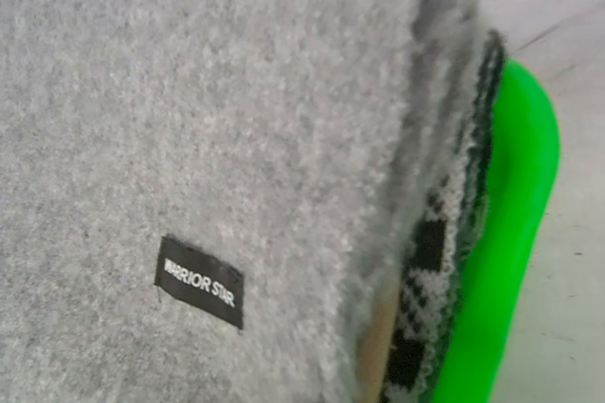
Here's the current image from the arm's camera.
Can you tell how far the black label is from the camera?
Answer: It's roughly 155 millimeters from the lens.
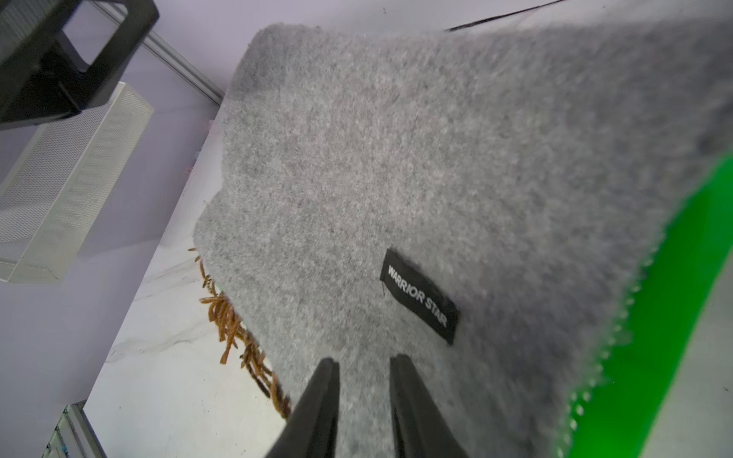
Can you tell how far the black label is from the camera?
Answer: It's roughly 125 millimeters from the lens.
